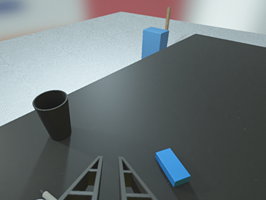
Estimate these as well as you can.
nearer item, the spot at (80, 156) vs the spot at (180, 85): spot at (80, 156)
nearer item, the spot at (5, 131) vs the cup @ (55, 115): cup @ (55, 115)
nearer item, the block @ (172, 167) vs the spot at (240, 113): block @ (172, 167)
nearer item, the spot at (96, 62) vs the spot at (161, 176): spot at (161, 176)
straight-line distance the cup @ (55, 115) to the block @ (172, 167) (cm): 24
3D distance between the spot at (180, 85) and the spot at (143, 34) (cm): 157
